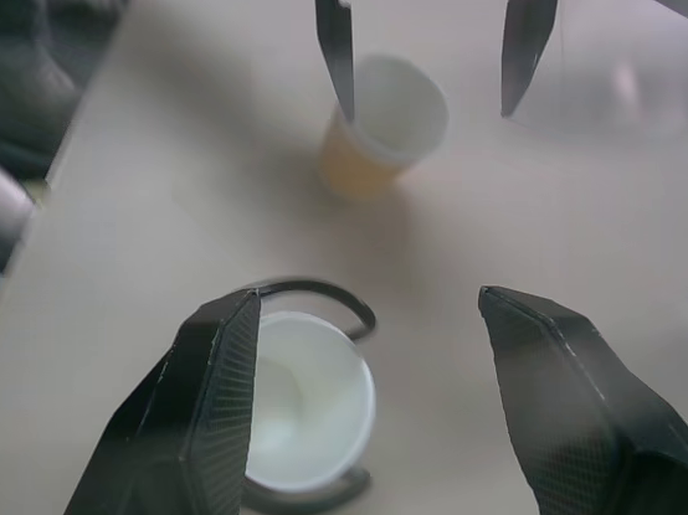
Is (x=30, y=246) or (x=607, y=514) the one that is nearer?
(x=607, y=514)

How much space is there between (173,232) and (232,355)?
0.815 feet

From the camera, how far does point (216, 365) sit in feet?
0.227

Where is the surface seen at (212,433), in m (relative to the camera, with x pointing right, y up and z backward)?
(-0.018, -0.024, -0.065)

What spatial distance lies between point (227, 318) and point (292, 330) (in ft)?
0.544

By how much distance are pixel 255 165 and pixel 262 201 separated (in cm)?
2.8

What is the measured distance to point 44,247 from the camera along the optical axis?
277mm

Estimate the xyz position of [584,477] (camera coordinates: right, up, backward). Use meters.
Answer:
(0.032, -0.030, -0.067)

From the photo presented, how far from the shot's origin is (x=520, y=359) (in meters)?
0.084

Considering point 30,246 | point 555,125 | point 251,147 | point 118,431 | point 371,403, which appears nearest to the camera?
point 118,431

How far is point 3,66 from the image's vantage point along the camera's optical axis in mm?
876

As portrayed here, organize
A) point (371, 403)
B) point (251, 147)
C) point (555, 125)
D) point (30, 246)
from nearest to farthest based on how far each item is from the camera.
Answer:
point (371, 403) → point (30, 246) → point (251, 147) → point (555, 125)

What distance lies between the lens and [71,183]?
0.963ft

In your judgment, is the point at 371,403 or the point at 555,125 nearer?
the point at 371,403

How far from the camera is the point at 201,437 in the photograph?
6.1cm

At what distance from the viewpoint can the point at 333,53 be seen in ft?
0.659

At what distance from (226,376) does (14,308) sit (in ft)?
0.829

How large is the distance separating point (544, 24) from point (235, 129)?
21.9 cm

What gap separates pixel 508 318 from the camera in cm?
9.0

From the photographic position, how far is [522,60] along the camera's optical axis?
196mm

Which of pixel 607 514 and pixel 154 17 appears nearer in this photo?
pixel 607 514

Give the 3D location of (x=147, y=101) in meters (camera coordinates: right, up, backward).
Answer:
(-0.135, 0.107, -0.328)
